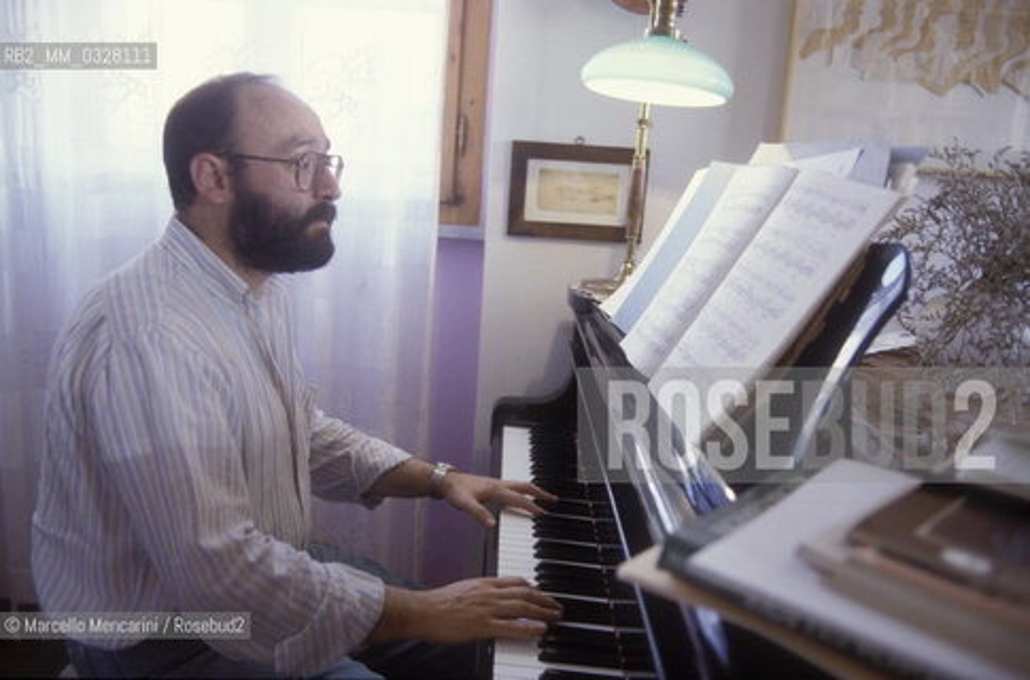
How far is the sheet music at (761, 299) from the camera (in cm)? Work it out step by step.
Edges: (828, 173), (667, 402)
Physical span ~ 32.7 cm
Span in pixels = sqrt((828 - 667)**2 + (402 - 173)**2) = 280 px
Focal length ~ 680 px
Depth = focal length * physical span / span in pixels = 680 * 32.7 / 280 = 79.4 cm
